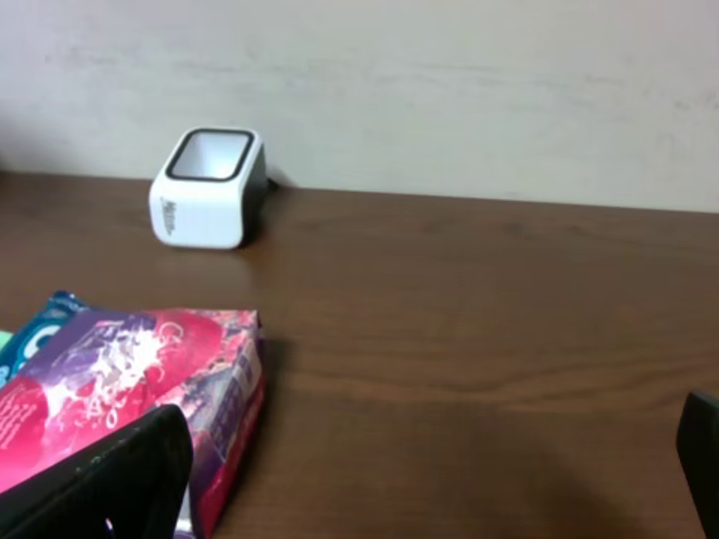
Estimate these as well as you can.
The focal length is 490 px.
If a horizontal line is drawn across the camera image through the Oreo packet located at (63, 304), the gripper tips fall below it.
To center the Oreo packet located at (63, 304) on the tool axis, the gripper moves 25.4cm to the left and 9.3cm down.
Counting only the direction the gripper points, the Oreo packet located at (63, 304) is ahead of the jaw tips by 22.2cm.
